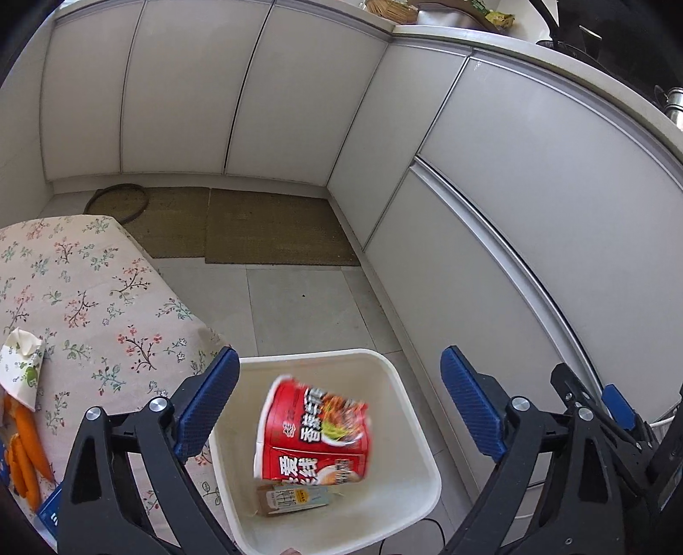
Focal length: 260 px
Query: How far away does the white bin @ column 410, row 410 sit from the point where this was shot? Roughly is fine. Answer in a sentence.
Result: It's about 28 centimetres away.
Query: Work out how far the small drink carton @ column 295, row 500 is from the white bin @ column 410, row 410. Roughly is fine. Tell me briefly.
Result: Straight line: 26 centimetres.
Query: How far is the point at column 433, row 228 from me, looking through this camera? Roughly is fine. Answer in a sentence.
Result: I'd say 53 centimetres.
